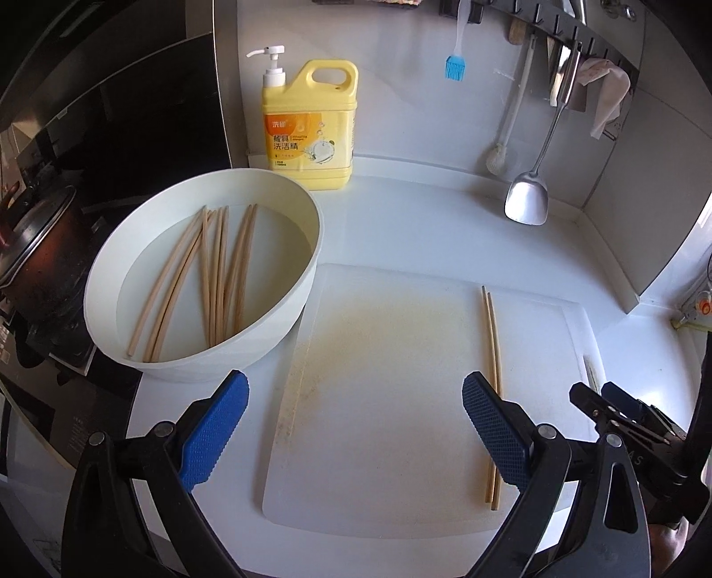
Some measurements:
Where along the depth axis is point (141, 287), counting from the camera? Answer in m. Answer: about 0.258m
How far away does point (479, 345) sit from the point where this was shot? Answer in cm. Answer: about 25.8cm
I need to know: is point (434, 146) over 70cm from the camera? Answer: nope
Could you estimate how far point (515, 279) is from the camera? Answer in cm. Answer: about 33.5cm
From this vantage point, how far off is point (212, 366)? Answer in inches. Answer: about 7.3in
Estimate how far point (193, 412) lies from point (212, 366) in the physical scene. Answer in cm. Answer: about 12.9cm
